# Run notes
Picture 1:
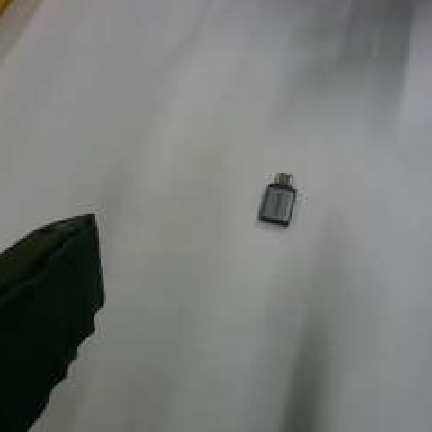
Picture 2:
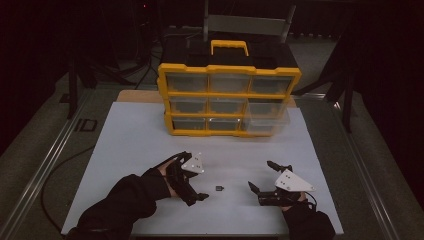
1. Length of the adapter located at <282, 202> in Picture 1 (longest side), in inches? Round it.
1
